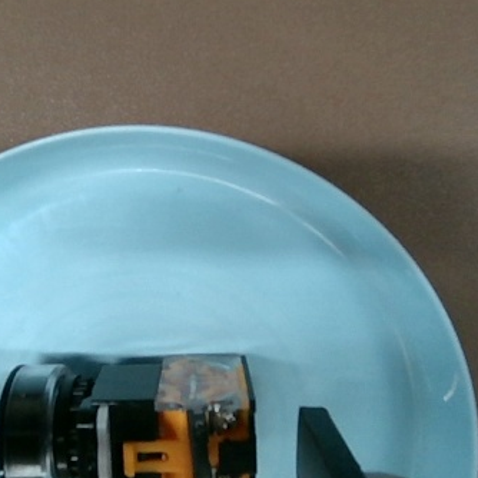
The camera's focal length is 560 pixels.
To point my fingers straight at the shallow round light-blue plate at x=135, y=236, up or down in my image?
[A] up
[B] down
A
How far are the pincers' tips from the orange switch at x=135, y=452?
[A] 17 millimeters
[B] 11 millimeters
[C] 28 millimeters
[D] 7 millimeters
C
